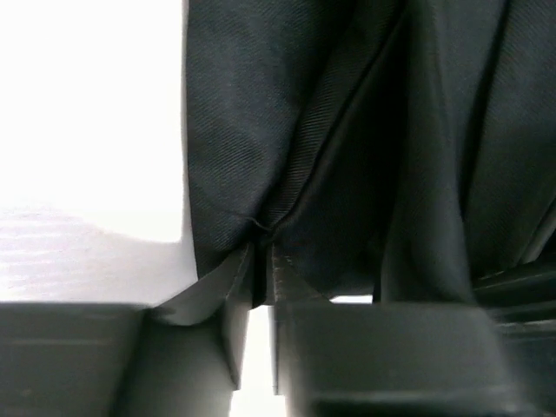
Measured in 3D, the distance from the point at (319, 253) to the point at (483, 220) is 2.8 in.
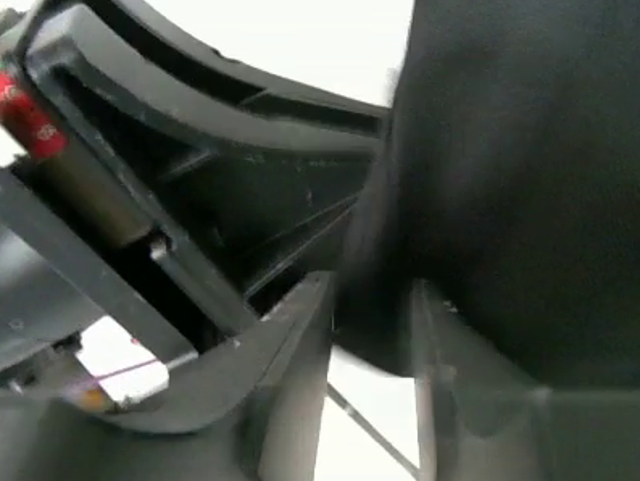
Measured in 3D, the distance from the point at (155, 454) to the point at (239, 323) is 5.6 in.
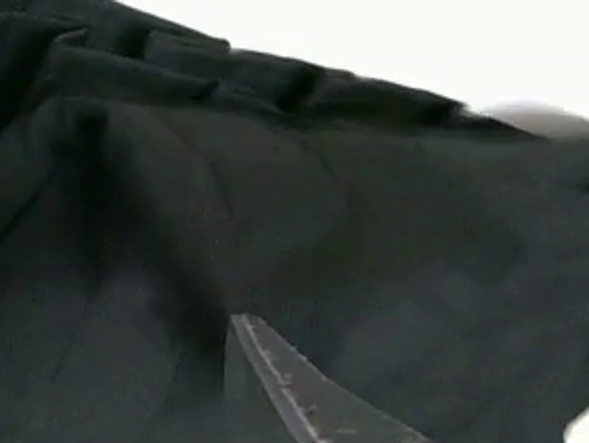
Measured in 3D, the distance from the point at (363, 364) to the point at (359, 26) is 5.5 in.
